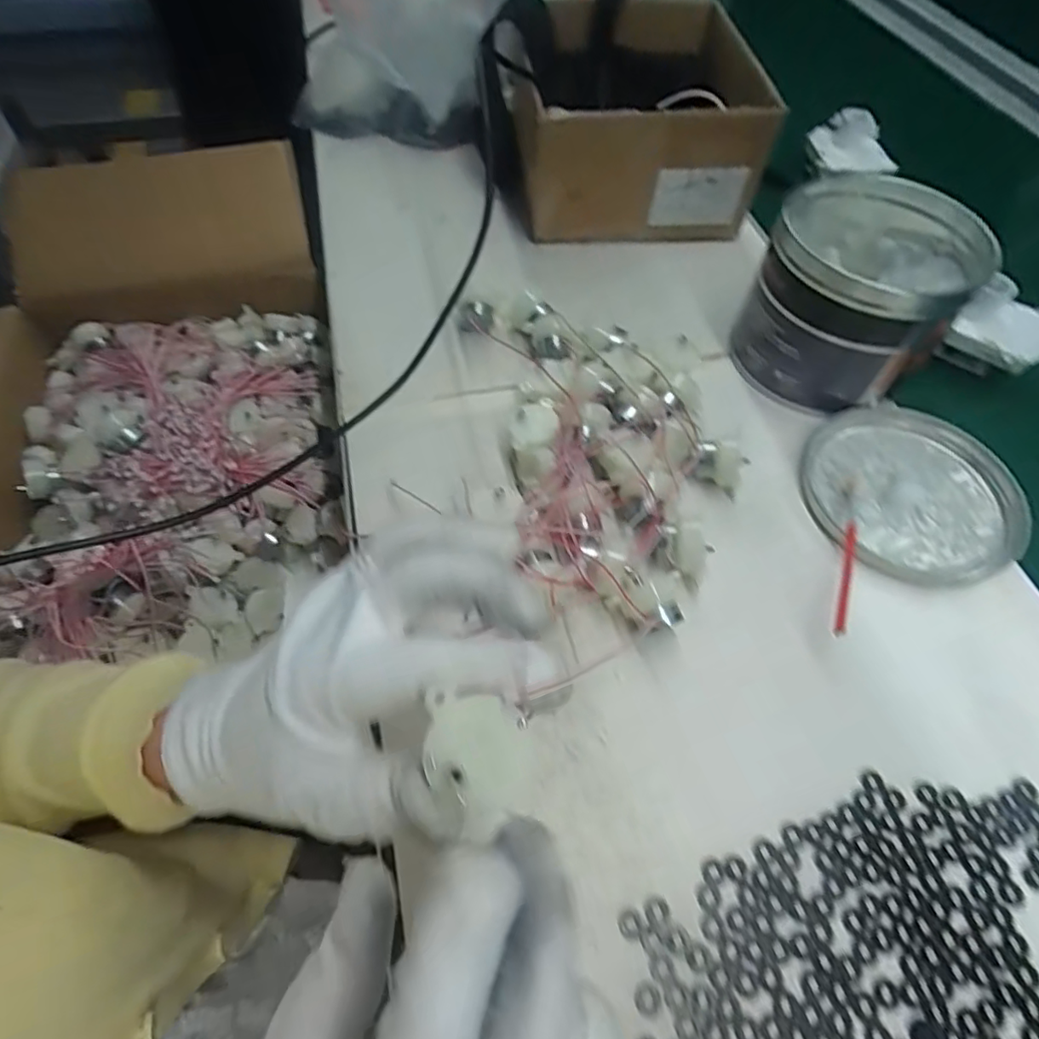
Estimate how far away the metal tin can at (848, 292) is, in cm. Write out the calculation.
Edge pixels: (907, 178), (816, 412)
Physical span ≈ 17.4 cm
Span in the image = sqrt((907 - 816)^2 + (412 - 178)^2) = 251 px
Focal length ≈ 590 px
Distance from the camera = focal length * physical span / span in the image = 590 * 17.4 / 251 = 40.9 cm
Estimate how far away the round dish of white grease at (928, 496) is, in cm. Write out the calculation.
Edge pixels: (801, 496), (1025, 496)
Physical span ≈ 14.4 cm
Span in the image = 1025 - 801 = 224 px
Distance from the camera = focal length * physical span / span in the image = 590 * 14.4 / 224 = 37.9 cm
